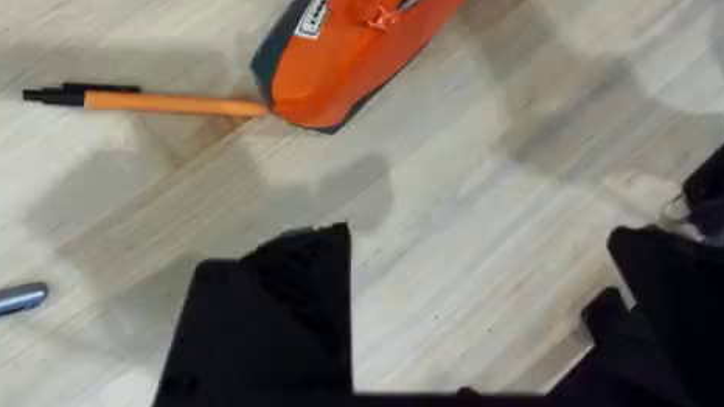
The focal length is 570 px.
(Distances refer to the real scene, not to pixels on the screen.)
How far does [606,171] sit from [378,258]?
0.24m

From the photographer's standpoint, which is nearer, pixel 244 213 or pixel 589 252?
pixel 244 213

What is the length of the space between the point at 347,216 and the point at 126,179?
15.7 centimetres

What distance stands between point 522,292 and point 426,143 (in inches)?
6.50

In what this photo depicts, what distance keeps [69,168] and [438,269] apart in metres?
0.28

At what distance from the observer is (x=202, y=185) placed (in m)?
0.38

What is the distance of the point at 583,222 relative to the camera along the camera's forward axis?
52.2cm

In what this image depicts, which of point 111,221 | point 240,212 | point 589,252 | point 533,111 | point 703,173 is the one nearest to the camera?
point 111,221

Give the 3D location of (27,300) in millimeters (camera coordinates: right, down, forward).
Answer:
(-202, 58, 338)

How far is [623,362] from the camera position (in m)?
0.54

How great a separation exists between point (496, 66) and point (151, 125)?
0.898 feet

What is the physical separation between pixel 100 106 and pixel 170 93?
0.04 metres

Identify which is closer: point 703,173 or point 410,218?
point 410,218

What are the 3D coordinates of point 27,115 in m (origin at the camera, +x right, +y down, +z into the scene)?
(-0.201, -0.053, 0.335)

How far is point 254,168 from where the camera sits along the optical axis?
15.50 inches

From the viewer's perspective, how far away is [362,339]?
0.44 metres

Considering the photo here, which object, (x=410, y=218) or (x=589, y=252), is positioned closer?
(x=410, y=218)

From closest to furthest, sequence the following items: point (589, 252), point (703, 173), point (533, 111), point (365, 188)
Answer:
point (365, 188) < point (533, 111) < point (589, 252) < point (703, 173)

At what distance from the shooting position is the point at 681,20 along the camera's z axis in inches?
21.35

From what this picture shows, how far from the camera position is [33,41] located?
0.33 m

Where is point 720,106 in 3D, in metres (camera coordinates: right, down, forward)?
(0.363, -0.098, 0.578)

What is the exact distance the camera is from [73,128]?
34.6 cm

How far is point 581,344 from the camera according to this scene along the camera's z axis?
538 mm
